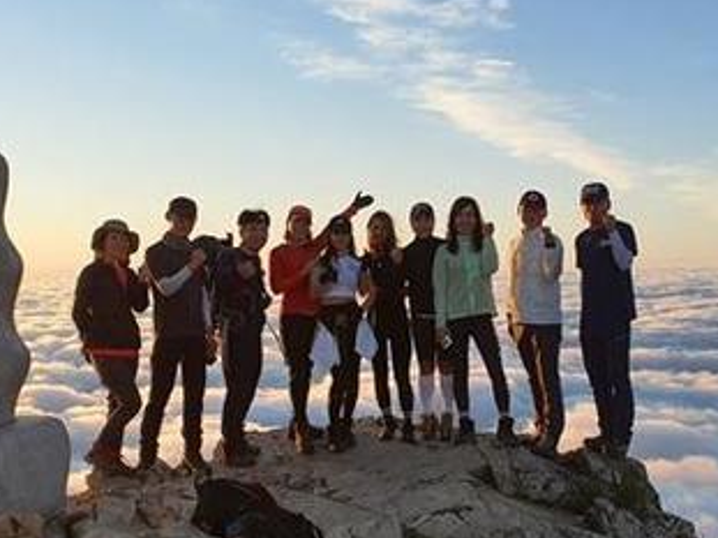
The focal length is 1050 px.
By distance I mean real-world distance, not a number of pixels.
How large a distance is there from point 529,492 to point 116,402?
455cm

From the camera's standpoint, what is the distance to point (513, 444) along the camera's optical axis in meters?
12.2

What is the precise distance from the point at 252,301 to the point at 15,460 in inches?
116

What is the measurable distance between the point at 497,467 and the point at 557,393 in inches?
45.1

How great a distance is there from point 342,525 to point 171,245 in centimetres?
341

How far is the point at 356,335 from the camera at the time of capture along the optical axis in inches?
454

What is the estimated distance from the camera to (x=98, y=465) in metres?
11.3

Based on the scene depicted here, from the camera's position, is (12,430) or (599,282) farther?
(599,282)

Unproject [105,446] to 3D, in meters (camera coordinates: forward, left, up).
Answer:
(11.20, 2.69, -1.89)

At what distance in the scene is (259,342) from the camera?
1131 centimetres

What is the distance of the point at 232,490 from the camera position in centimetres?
813

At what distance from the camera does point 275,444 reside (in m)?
13.0

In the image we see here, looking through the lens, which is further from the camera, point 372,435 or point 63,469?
point 372,435

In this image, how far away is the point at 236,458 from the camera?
38.7 feet

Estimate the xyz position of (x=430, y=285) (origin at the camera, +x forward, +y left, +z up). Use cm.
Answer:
(1179, -81, -19)

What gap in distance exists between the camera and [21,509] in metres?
9.30

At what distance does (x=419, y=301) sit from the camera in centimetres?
1184

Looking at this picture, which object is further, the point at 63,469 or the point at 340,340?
the point at 340,340

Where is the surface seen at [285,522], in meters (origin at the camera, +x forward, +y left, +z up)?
(7.62, 0.54, -1.85)

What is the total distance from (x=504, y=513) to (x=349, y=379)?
240cm

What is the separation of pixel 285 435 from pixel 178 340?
10.3ft
